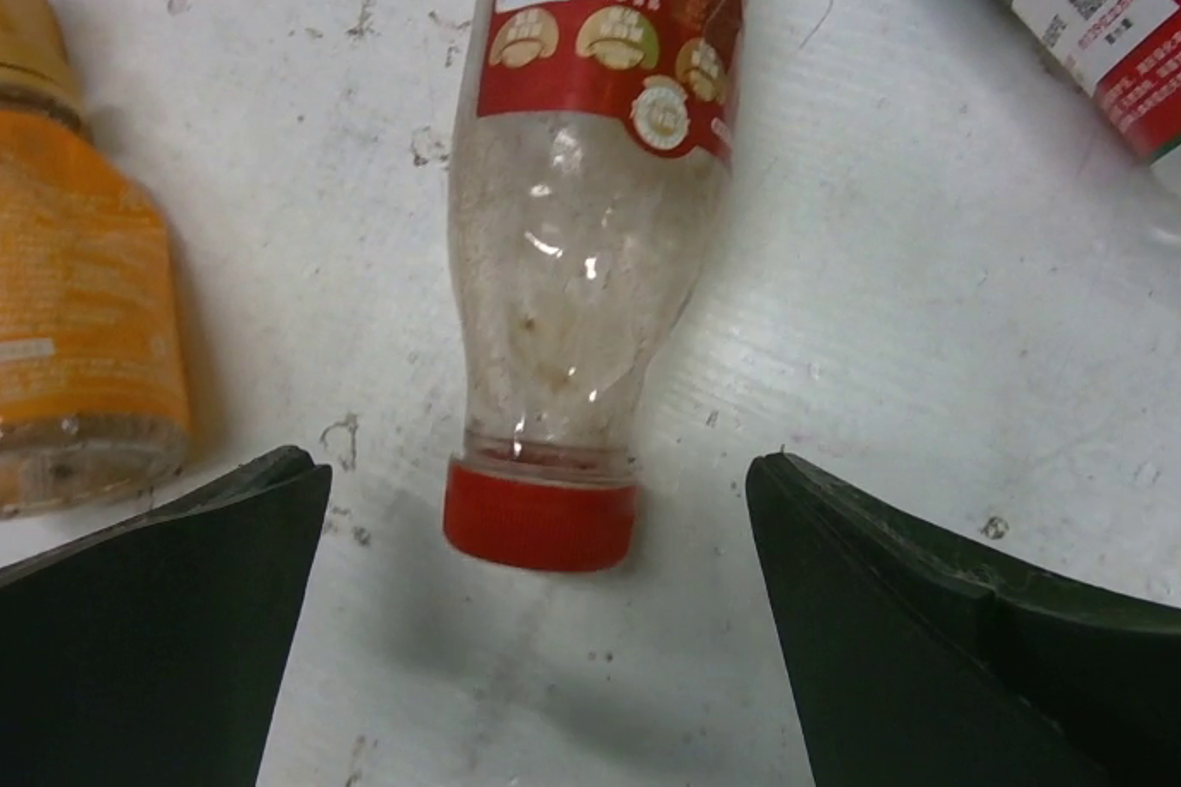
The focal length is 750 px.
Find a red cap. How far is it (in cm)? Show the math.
Position in the image: (540, 516)
Opposite edges: (445, 510), (632, 534)
Span in the image = sqrt((632 - 445)^2 + (534 - 510)^2) = 189 px
Physical span: about 3.8 cm
Distance from the camera = focal length * physical span / span in the image = 750 * 3.8 / 189 = 15.1 cm
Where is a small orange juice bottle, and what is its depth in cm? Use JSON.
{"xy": [0, 333], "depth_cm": 14.8}
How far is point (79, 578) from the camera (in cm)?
8.1
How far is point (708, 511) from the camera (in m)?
0.172
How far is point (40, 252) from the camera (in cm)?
16.0
